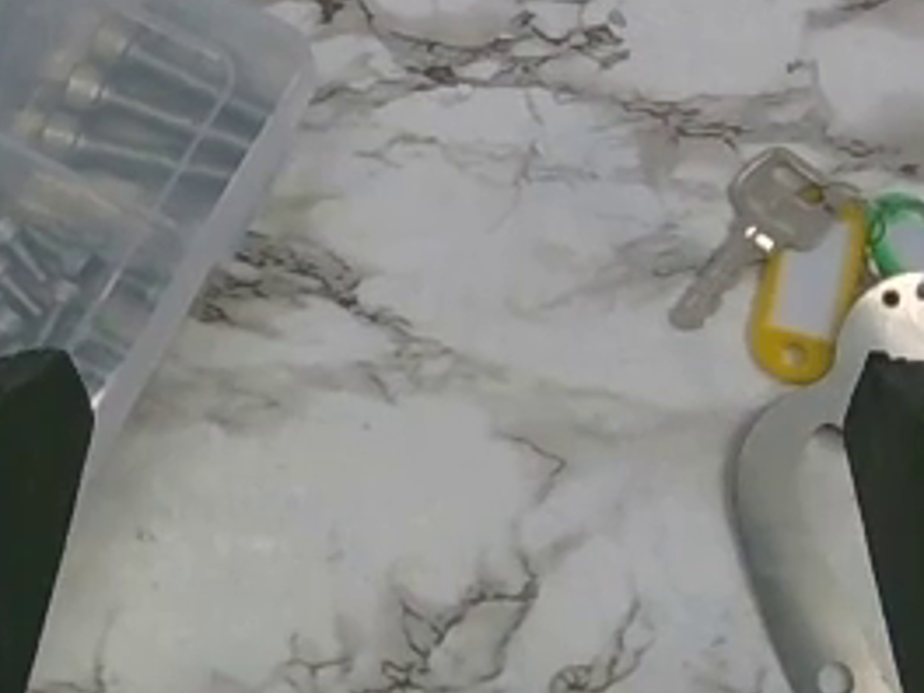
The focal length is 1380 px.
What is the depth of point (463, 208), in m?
0.329
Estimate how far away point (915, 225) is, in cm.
34.2
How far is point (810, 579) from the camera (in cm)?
31.5
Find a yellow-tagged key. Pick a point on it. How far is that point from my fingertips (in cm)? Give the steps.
Where the fingertips would meet: at (463, 391), depth ≈ 14.9 cm
Yellow-tagged key: at (806, 295), depth ≈ 33.3 cm
Forward = object depth − fingertip depth = 33.3 − 14.9 = 18.4 cm
Right of the fingertips ≈ 7.5 cm
Down from the fingertips ≈ 0.0 cm
Distance = √(forward² + right² + down²) = √(18.4² + 7.5² + 0.0²) = 19.9 cm
